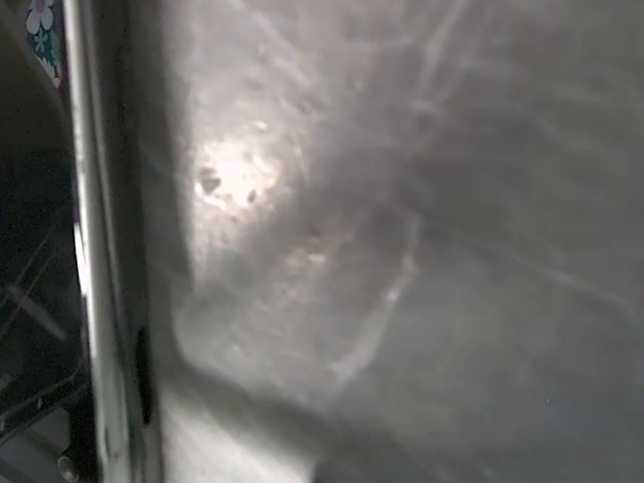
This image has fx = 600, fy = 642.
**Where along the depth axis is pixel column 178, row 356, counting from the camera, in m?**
0.099 m

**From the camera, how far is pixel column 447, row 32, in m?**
0.067 m

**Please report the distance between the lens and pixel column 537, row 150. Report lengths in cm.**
7.0 cm

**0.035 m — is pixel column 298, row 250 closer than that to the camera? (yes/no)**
no

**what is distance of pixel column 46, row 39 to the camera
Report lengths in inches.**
3.1 in

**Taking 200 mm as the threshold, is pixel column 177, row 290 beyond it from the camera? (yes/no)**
no

